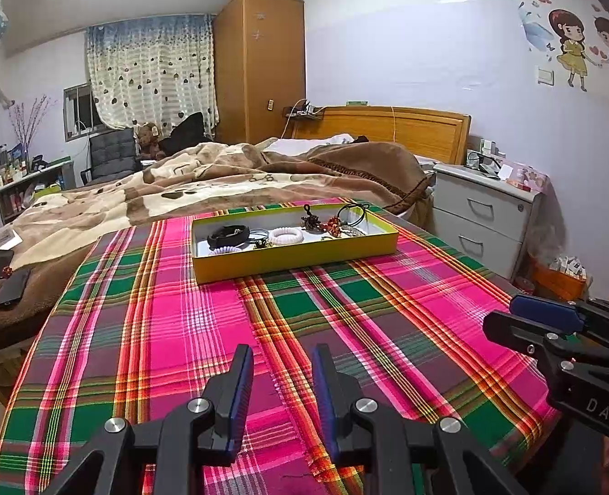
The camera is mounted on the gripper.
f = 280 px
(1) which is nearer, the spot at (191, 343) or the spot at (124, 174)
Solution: The spot at (191, 343).
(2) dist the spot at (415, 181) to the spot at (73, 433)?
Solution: 110.9 centimeters.
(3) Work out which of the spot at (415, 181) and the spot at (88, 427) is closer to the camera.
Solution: The spot at (88, 427).
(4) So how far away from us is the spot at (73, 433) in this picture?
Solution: 11.2 centimeters.
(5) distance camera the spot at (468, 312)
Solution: 27.0 centimeters.
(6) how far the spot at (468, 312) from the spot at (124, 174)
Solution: 243.9 centimeters.
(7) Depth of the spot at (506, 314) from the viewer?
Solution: 12.4 centimeters.
